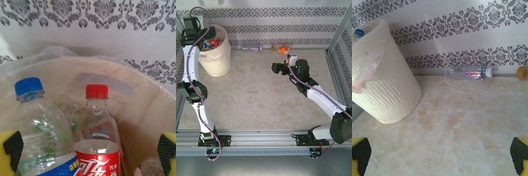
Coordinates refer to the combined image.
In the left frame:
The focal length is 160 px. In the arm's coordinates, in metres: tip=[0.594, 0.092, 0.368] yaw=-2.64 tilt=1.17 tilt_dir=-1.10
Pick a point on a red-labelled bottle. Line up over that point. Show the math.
Red-labelled bottle: pixel (97, 159)
Where the gripper would land: (83, 172)
Offset right in the image ≈ 0.015 m
Offset up in the image ≈ 0.012 m
Image right, in the arm's axes = (cos(yaw), sin(yaw)) = (cos(-2.64), sin(-2.64)) = (-0.877, -0.481)
Image up, in the arm's axes = (-sin(yaw), cos(yaw)) = (0.481, -0.877)
Move = offset right × image right + offset up × image up = 0.015 × (-0.877, -0.481) + 0.012 × (0.481, -0.877) = (-0.007, -0.018) m
Goal = tip + move = (0.594, 0.092) + (-0.007, -0.018) = (0.587, 0.074) m
Length of the move = √((-0.007)² + (-0.018)²) = 0.019 m
Lined up before the move (within 0.02 m)? 0.019 < 0.02, so yes
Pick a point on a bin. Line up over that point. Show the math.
Bin: pixel (144, 100)
Where the gripper would land: (83, 172)
Offset right in the image ≈ 0.078 m
Offset up in the image ≈ 0.083 m
Image right, in the arm's axes = (cos(yaw), sin(yaw)) = (cos(-2.64), sin(-2.64)) = (-0.877, -0.481)
Image up, in the arm's axes = (-sin(yaw), cos(yaw)) = (0.481, -0.877)
Move = offset right × image right + offset up × image up = 0.078 × (-0.877, -0.481) + 0.083 × (0.481, -0.877) = (-0.028, -0.110) m
Goal = tip + move = (0.594, 0.092) + (-0.028, -0.110) = (0.566, -0.018) m
Length of the move = √((-0.028)² + (-0.110)²) = 0.114 m
Lined up before the move (within 0.02 m)? 0.114 ≥ 0.02, so no
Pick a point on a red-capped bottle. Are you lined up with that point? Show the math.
Red-capped bottle: pixel (97, 112)
Where the gripper would land: (83, 172)
Offset right in the image ≈ 0.018 m
Offset up in the image ≈ 0.077 m
Image right, in the arm's axes = (cos(yaw), sin(yaw)) = (cos(-2.64), sin(-2.64)) = (-0.877, -0.481)
Image up, in the arm's axes = (-sin(yaw), cos(yaw)) = (0.481, -0.877)
Move = offset right × image right + offset up × image up = 0.018 × (-0.877, -0.481) + 0.077 × (0.481, -0.877) = (0.021, -0.076) m
Goal = tip + move = (0.594, 0.092) + (0.021, -0.076) = (0.615, 0.016) m
Length of the move = √(0.021² + (-0.076)²) = 0.079 m
Lined up (within 0.02 m)? 0.079 ≥ 0.02, so no
